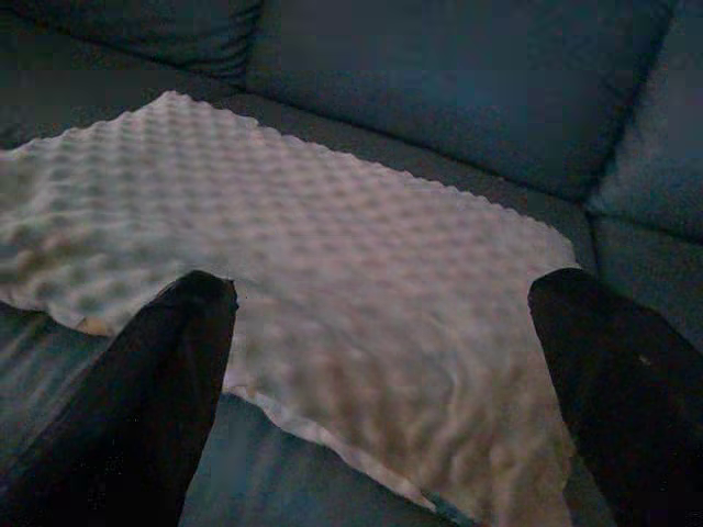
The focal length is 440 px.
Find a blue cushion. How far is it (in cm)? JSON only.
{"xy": [516, 88], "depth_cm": 55.3}
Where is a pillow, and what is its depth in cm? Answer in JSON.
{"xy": [626, 372], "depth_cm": 6.8}
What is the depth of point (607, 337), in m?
0.072
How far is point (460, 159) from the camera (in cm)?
59.7
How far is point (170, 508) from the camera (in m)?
0.069
